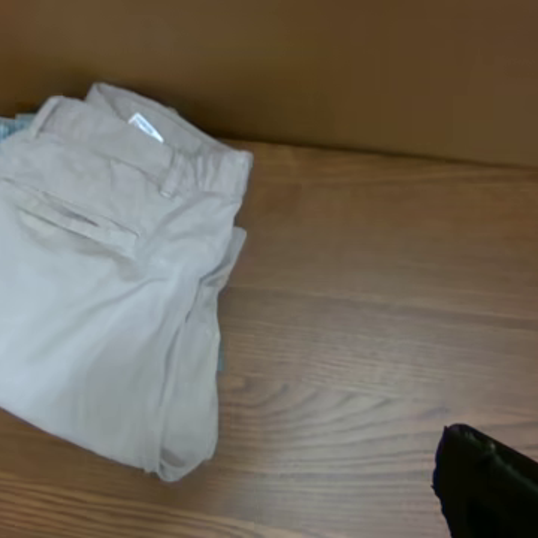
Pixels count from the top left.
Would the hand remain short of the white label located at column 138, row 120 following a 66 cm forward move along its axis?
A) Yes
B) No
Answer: B)
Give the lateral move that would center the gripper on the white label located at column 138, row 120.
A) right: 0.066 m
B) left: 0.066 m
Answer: B)
